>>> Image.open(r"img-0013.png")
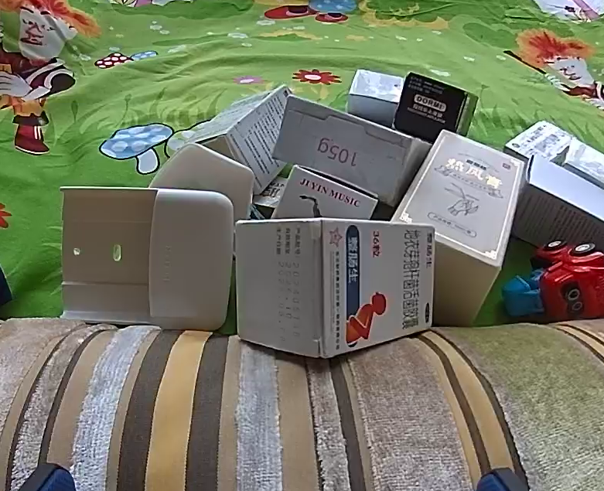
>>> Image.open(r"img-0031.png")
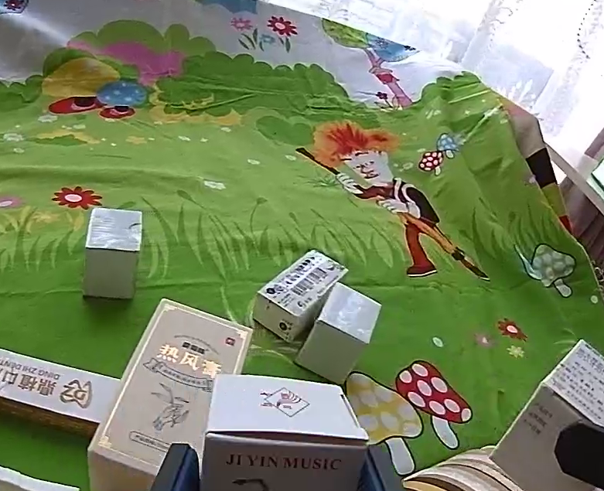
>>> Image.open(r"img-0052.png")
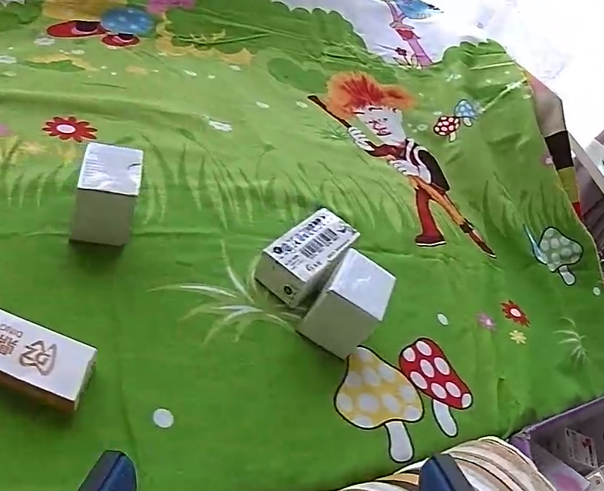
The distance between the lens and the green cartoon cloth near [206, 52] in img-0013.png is 0.438 meters.
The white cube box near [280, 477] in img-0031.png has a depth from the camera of 0.101 meters.
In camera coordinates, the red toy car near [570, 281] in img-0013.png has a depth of 0.201 meters.
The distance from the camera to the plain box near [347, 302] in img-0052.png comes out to 0.252 meters.
